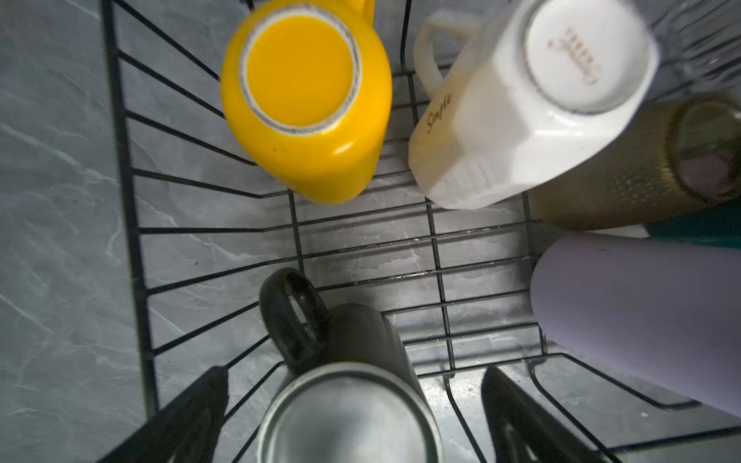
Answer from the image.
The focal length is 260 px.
What is the depth gap between the gripper fingertips and the lilac tumbler at <636, 303>, along the approach direction only?
Answer:
40 mm
can u tell if the white mug at <541, 90> is left or right of gripper
Answer:
Right
How far away is the yellow mug at <307, 71> from the hand's fingertips?
Answer:
118 mm
How far to the left or right of where the gripper is pointing is the lilac tumbler at <636, 303>?
Answer:
145 mm to the right
Vertically, in the gripper's view, how far is the white mug at <541, 90> from the jaws' center line?
Answer:
89 mm up
Compute the depth of the white mug at <541, 90> in camera coordinates.
Answer:
94 mm
